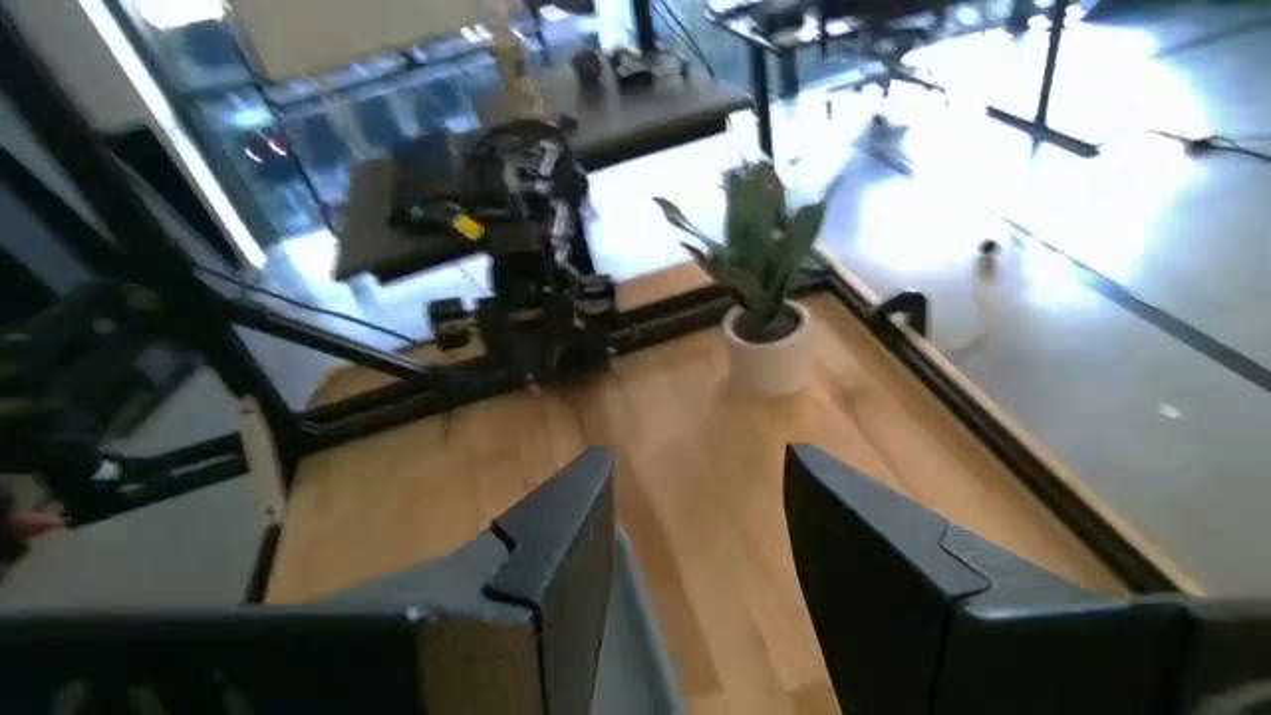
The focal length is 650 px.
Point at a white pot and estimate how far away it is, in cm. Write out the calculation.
Position in the image: (769, 364)
Endpoints: (730, 354), (813, 345)
Apparent size = sqrt((813 - 730)^2 + (354 - 345)^2) = 83 px
Real size ≈ 9.2 cm
Depth = focal length * real size / apparent size = 650 * 9.2 / 83 = 72.0 cm
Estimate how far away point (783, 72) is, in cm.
363.7
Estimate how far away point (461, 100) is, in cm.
325.8
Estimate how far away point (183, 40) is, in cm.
294.8
